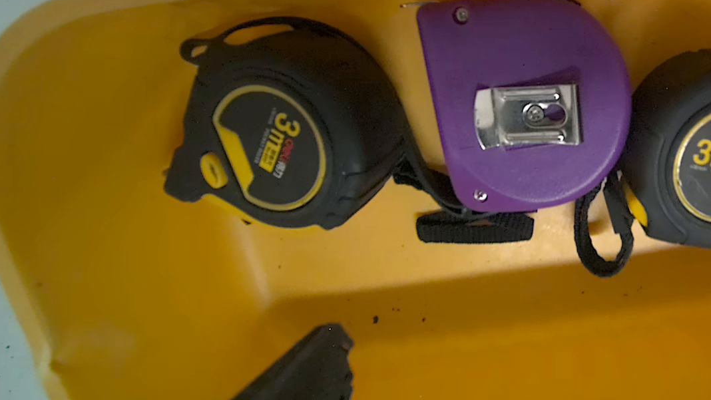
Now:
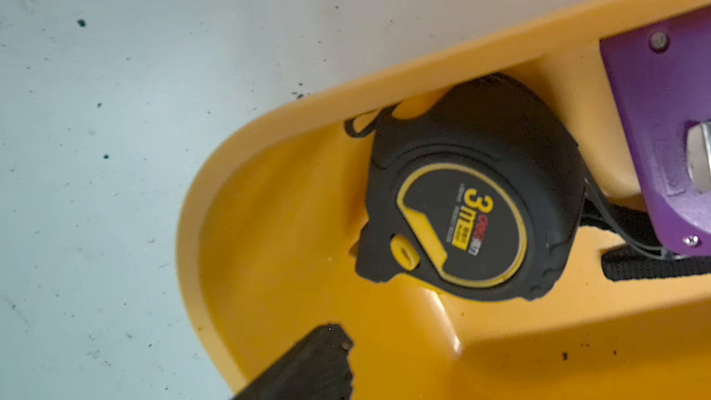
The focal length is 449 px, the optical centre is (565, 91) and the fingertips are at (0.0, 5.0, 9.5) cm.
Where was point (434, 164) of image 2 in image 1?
[251, 86]
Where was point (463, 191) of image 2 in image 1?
[275, 114]
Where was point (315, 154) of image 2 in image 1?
[157, 93]
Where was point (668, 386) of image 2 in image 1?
[464, 352]
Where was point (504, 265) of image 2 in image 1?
[304, 190]
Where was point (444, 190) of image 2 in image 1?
[258, 112]
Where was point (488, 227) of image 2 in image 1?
[293, 151]
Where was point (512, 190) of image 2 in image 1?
[317, 117]
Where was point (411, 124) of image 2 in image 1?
[238, 49]
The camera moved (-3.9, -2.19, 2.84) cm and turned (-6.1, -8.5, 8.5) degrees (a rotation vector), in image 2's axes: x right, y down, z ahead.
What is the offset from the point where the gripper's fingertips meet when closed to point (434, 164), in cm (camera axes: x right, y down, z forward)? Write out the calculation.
In image 1: (251, 86)
Lens distortion: small
Corrected for the turn = (251, 86) rotated by (6.1, 8.5, -8.5) degrees = (340, 79)
Disparity in x = 340 − 434 = -94 px
Pixels from centre = 340 − 565 = -225 px
Depth = (focal length × move right − pixels from centre × move ahead) / disparity = (449 × (-3.9) − (-225) × 2.84) / (-94) = (-1751.1 − (-639)) / (-94) = -1112.1 / (-94) = 11.8 cm
Right of the camera = (x − centre x) × depth / focal length = (434 − 565) × 11.8 / 449 = -3.4 cm
Down from the camera = (y − centre y) × depth / focal length = (164 − 91) × 11.8 / 449 = 1.9 cm
Offset = (right, down, depth) − fingertips = (-3.4, 1.9, 11.8) − (0.0, 5.0, 9.5) = (-3.4, -3.1, 2.3) cm
Would closing now pinch that exact spot? no
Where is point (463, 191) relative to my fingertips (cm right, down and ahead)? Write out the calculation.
In image 1: (275, 114)
Lens distortion: small
Corrected for the turn = (275, 114) rotated by (6.1, 8.5, -8.5) degrees = (365, 101)
Disparity in x = 365 − 463 = -98 px
Pixels from centre = 365 − 565 = -200 px
Depth = (focal length × move right − pixels from centre × move ahead) / disparity = (449 × (-3.9) − (-200) × 2.84) / (-98) = (-1751.1 − (-568)) / (-98) = -1183.1 / (-98) = 12.1 cm
Right of the camera ≈ -2.7 cm
Down from the camera ≈ 2.5 cm
Offset = (right, down, depth) − fingertips = (-2.7, 2.5, 12.1) − (0.0, 5.0, 9.5) = (-2.7, -2.5, 2.6) cm
Would closing now pinch that exact spot? no
